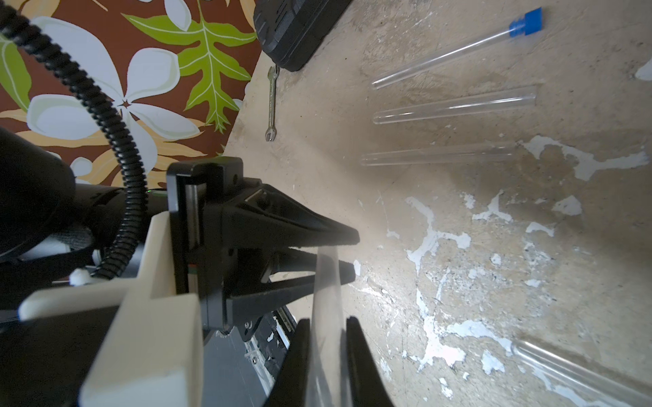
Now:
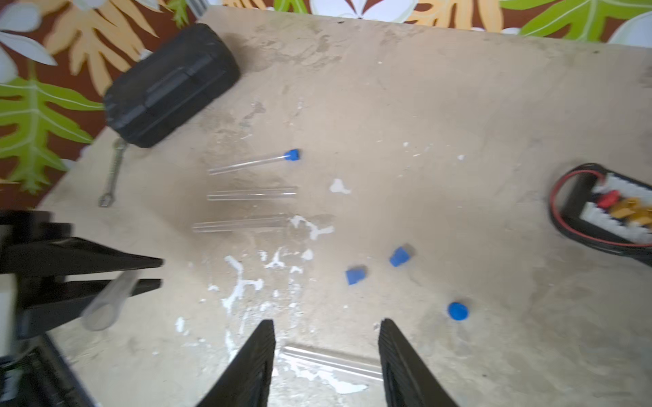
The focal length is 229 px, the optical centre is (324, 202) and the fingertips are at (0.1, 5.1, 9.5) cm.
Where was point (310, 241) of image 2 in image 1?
[574, 183]
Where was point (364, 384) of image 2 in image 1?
out of view
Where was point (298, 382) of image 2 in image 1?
[550, 398]
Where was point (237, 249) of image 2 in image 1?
[422, 189]
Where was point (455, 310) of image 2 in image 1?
out of view
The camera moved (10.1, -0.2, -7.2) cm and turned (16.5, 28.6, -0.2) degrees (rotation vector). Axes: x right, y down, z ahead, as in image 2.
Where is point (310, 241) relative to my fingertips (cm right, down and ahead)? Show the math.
In image 1: (574, 183)
Lens distortion: small
Without the rotation = (574, 183) rotated by (-16.5, -28.6, 0.2) degrees = (404, 247)
Shift in x = 404 - 310 = 94 px
Pixels from centre = 404 - 324 = 80 px
Depth = (focal length * move right - pixels from centre * move ahead) / shift = (229 * 10.1 - 80 * (-7.2)) / 94 = (2312.9 - (-576)) / 94 = 2888.9 / 94 = 30.7 cm
Right of the camera ~ -1.9 cm
Down from the camera ~ 4.9 cm
From the fingertips = (right, down, depth) - fingertips = (-1.9, 4.9, 30.7) - (0.1, 5.1, 9.5) = (-2.0, -0.2, 21.2) cm
Between the fingers? no
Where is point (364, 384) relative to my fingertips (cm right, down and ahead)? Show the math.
In image 1: out of view, so can't triangulate
Estimated depth ~ 23.4 cm
Right of the camera ~ 4.1 cm
Down from the camera ~ 17.4 cm
From the fingertips = (right, down, depth) - fingertips = (4.1, 17.4, 23.4) - (0.1, 5.1, 9.5) = (4.0, 12.3, 13.9) cm
Between the fingers? no
